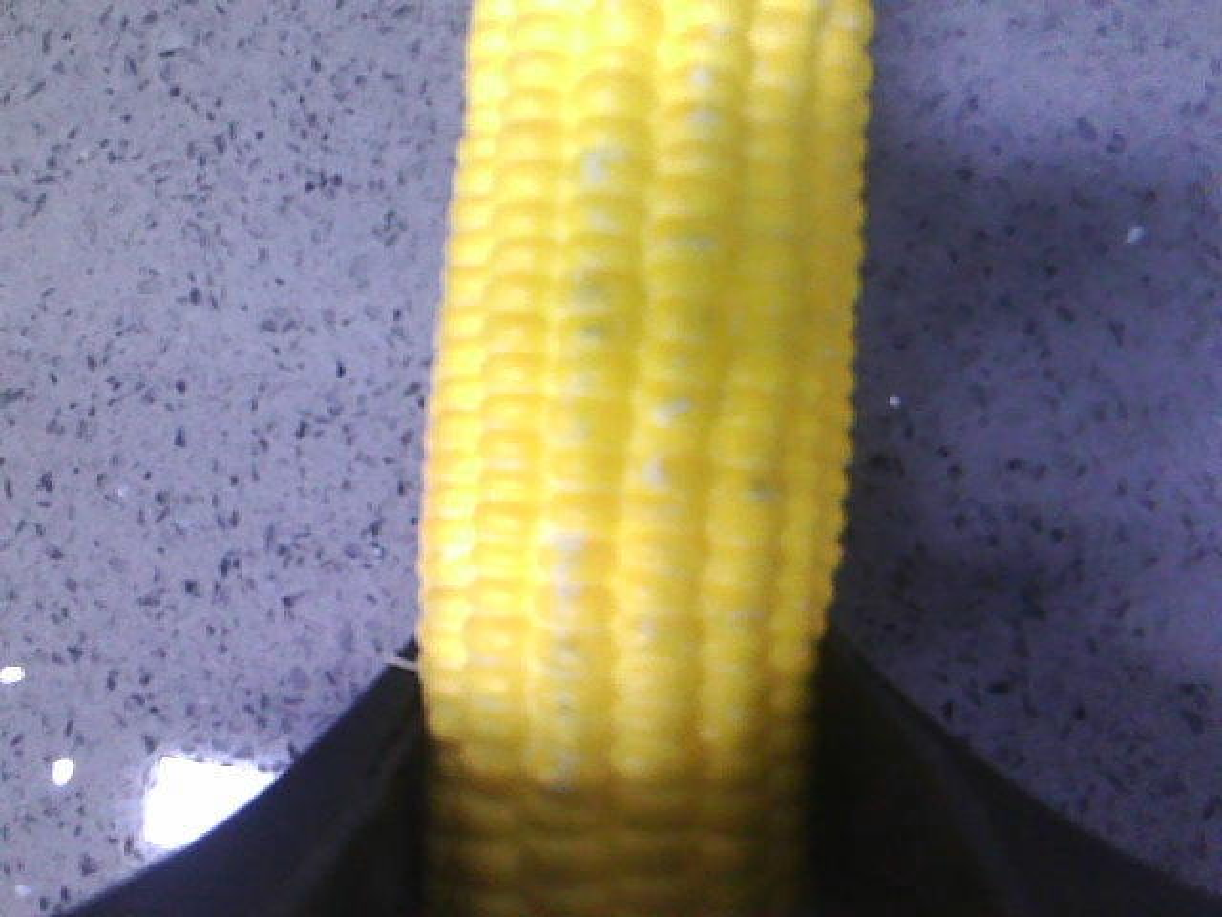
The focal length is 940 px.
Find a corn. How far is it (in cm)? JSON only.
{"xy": [642, 373], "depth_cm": 8.7}
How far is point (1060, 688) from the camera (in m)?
0.128
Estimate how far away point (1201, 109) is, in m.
0.138
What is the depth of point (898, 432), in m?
0.135
